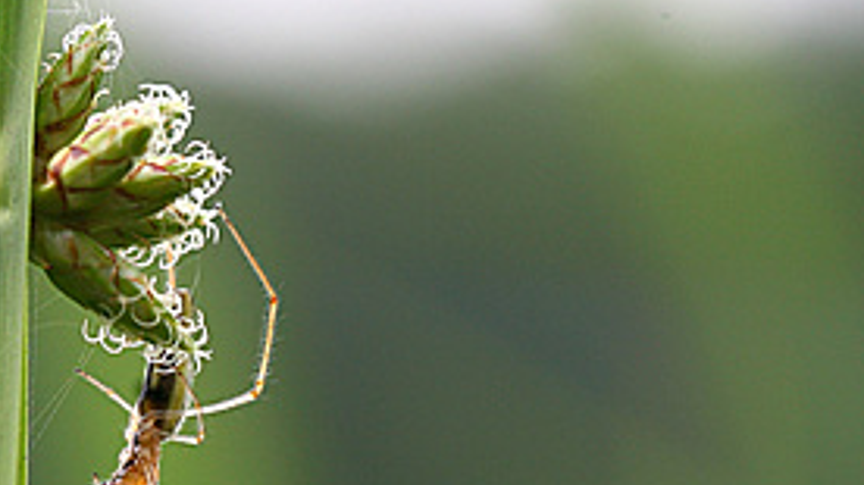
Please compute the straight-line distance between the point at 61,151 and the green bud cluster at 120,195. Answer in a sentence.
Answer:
From the point at 61,151 to the green bud cluster at 120,195 it is 4 mm.
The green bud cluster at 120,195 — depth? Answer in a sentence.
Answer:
The camera sees the green bud cluster at 120,195 at a depth of 121 mm.
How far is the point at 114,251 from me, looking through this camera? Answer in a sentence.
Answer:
Along the camera's viewing axis, the point at 114,251 is 123 mm out.
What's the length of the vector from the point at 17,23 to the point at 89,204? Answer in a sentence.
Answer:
The distance from the point at 17,23 to the point at 89,204 is 12 mm.
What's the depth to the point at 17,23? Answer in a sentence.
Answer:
In this image, the depth of the point at 17,23 is roughly 114 mm.
